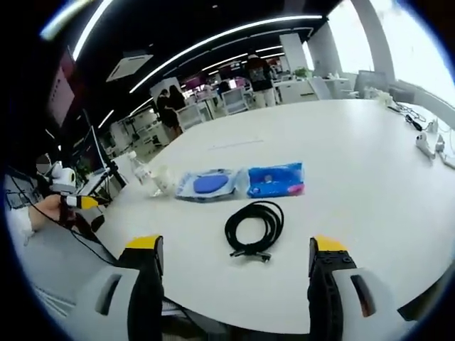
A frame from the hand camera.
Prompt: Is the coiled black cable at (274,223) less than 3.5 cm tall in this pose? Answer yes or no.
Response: yes

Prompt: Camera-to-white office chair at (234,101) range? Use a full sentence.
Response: The distance from the camera to the white office chair at (234,101) is 271.0 cm.

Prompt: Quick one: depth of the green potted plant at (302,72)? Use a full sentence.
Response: By my estimate, the green potted plant at (302,72) is 254.0 cm from the camera.

